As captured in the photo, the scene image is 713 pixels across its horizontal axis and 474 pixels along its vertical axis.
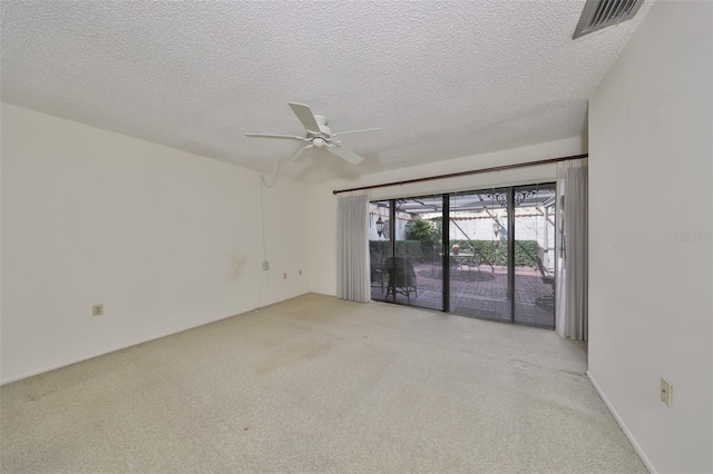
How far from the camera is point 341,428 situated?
1474mm

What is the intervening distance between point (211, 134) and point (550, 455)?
3699 millimetres

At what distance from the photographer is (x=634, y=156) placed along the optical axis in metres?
1.32

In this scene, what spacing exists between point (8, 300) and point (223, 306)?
71.8 inches

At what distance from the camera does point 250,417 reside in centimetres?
157

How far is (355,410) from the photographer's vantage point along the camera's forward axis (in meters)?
1.63

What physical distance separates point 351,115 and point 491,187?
86.4 inches

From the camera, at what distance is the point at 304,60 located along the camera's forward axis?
59.7 inches

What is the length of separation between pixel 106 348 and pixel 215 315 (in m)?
1.08

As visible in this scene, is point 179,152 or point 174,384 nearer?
point 174,384

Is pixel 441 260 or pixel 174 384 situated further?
pixel 441 260

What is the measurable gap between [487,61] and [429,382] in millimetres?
2382

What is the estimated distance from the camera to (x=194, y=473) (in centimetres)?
120

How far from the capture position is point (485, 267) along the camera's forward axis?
335 cm

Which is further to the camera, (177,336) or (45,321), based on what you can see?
(177,336)

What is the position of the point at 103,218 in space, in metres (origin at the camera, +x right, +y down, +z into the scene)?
(-2.60, -0.19, 2.43)

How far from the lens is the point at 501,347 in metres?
2.49

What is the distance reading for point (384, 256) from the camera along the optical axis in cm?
421

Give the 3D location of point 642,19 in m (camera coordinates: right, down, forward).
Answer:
(1.52, -1.16, 1.26)

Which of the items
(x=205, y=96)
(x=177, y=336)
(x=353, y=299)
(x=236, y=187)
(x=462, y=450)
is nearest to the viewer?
(x=462, y=450)

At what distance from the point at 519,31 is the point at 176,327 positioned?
166 inches

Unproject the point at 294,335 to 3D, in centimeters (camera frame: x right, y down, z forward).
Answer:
(-74, 119, 285)

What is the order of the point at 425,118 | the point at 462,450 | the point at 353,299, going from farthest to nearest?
the point at 353,299
the point at 425,118
the point at 462,450
